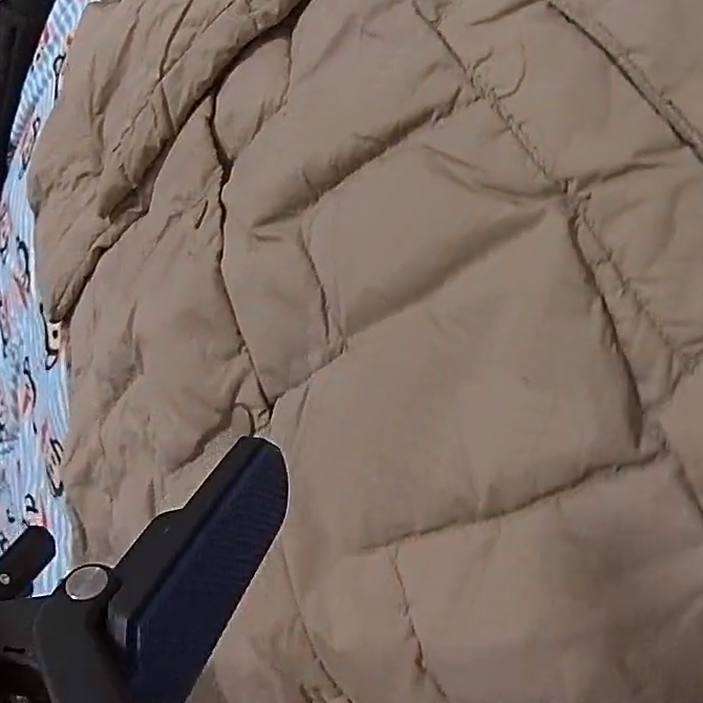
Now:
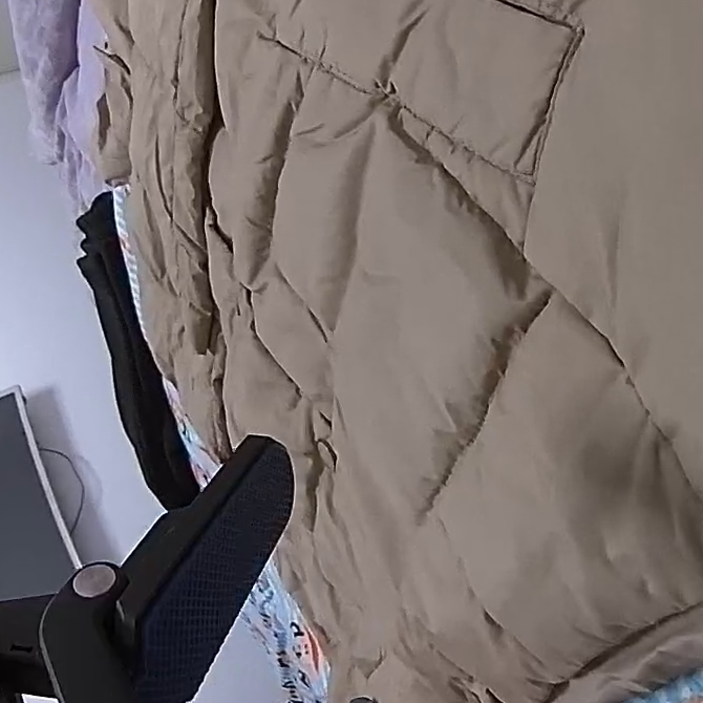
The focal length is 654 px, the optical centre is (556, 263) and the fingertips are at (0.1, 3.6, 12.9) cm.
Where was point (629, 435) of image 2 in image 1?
[695, 586]
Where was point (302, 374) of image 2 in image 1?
[263, 340]
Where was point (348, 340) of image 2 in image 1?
[376, 361]
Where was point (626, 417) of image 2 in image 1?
[698, 573]
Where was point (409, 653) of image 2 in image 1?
[274, 650]
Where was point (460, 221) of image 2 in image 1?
[607, 359]
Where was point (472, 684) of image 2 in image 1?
[335, 698]
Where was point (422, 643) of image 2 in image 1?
[302, 650]
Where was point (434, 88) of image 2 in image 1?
[638, 234]
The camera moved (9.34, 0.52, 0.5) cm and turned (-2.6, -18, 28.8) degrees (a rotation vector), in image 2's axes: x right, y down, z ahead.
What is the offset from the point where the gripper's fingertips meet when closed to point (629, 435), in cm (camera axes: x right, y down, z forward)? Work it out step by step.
Match in image 1: (695, 586)
Lens distortion: too large to triangulate
Depth ~ 12.1 cm
Right of the camera = (x - centre x) * depth / focal length = (629 - 556) * 12.1 / 654 = 1.4 cm
Down from the camera = (y - centre y) * depth / focal length = (435 - 263) * 12.1 / 654 = 3.2 cm
From the fingertips = (right, down, depth) - fingertips = (1.4, 3.2, 12.1) - (0.1, 3.6, 12.9) = (1.3, -0.4, -0.8) cm
Between the fingers? yes
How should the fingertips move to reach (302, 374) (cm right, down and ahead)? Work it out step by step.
Match in image 1: (263, 340)
Lens distortion: noticeable, but triangulation still works here
Without the rotation = (263, 340) rotated by (2.6, 18, -28.8) degrees = (538, 379)
Disparity in x = 538 - 302 = 236 px
Pixels from centre = 538 - 556 = -18 px
Depth = (focal length * move right - pixels from centre * move ahead) / disparity = (654 * 9.34 - (-18) * 0.5) / 236 = (6108.36 - (-9)) / 236 = 6117.36 / 236 = 25.9 cm
Right of the camera ~ -10.7 cm
Down from the camera ~ 4.7 cm
From the fingertips = (right, down, depth) - fingertips = (-10.7, 4.7, 25.9) - (0.1, 3.6, 12.9) = (-10.8, 1.1, 13.0) cm
Between the fingers? no
